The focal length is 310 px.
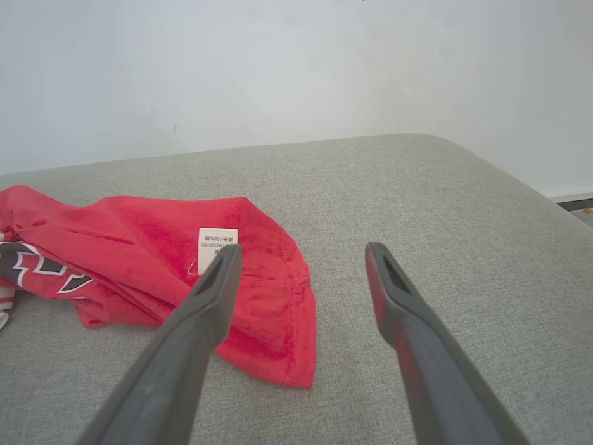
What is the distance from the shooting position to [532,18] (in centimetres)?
60.5

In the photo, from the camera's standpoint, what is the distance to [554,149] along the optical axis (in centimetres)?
74.9

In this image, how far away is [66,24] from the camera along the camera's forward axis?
55.3 cm

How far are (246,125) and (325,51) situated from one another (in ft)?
0.69

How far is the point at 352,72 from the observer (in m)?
0.63

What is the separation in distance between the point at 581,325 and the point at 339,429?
188mm

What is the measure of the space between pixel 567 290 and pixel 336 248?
7.27 inches

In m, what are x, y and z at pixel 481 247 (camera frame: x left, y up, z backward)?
(-0.164, -0.022, -0.261)

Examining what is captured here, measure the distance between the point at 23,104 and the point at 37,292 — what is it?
582 mm

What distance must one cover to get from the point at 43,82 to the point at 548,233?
2.672ft

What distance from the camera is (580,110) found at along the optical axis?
0.71 m

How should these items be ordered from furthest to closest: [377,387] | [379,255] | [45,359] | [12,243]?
[12,243] > [45,359] > [377,387] > [379,255]

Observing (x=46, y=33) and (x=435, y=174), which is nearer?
(x=435, y=174)

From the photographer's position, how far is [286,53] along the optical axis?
60.7 centimetres

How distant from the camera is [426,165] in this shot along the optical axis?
405mm

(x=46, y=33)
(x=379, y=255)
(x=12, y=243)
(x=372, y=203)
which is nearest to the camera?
(x=379, y=255)

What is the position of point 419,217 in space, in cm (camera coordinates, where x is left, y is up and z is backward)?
(-12.1, 0.5, -29.8)

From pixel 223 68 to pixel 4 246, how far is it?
499 millimetres

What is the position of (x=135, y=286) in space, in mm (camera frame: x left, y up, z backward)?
(99, -40, -194)

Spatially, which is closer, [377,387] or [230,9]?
[377,387]

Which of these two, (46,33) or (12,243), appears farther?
(46,33)

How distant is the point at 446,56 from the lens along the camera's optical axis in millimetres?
630

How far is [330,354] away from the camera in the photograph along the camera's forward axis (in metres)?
0.19
